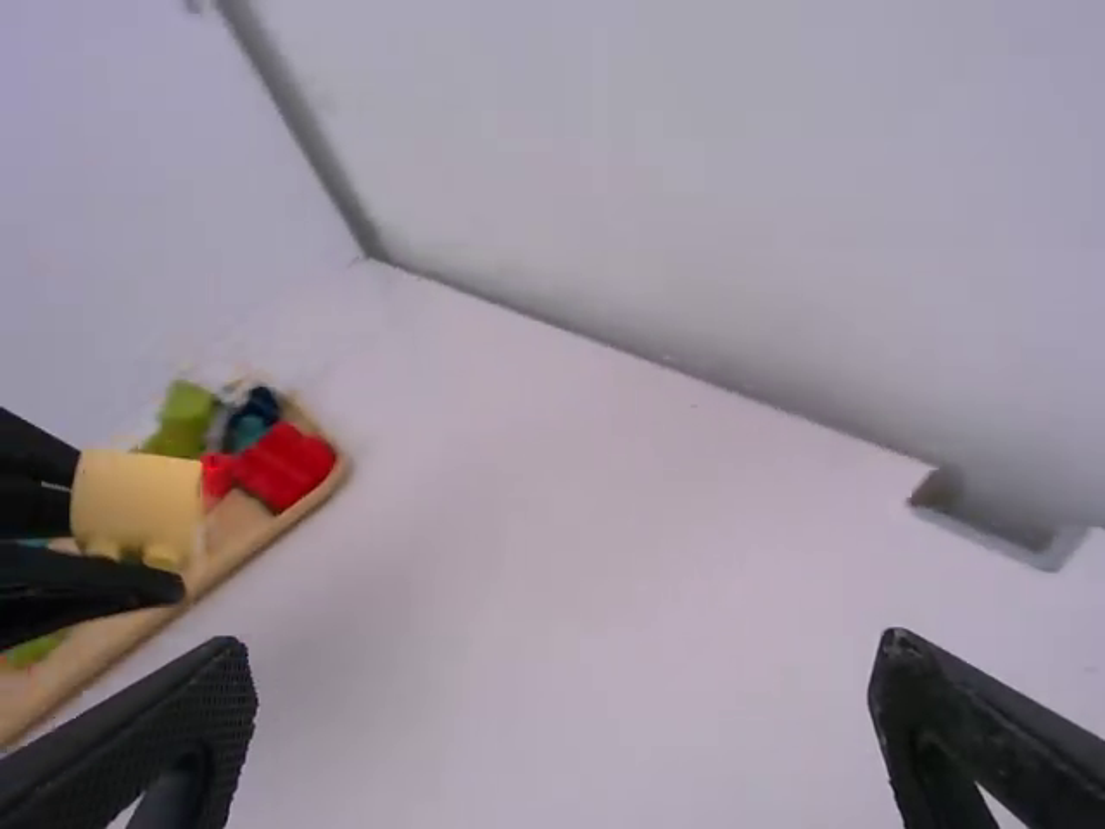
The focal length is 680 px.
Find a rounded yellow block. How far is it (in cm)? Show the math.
Location: (135, 501)
Endpoints: (131, 548), (143, 455)
Size in the image = √((143 - 131)² + (548 - 455)²) = 94 px
Real size ≈ 2.9 cm
Depth = focal length · real size / size in the image = 680 · 2.9 / 94 = 21.0 cm
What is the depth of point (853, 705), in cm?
26.6
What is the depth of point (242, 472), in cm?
50.8
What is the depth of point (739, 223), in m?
0.37
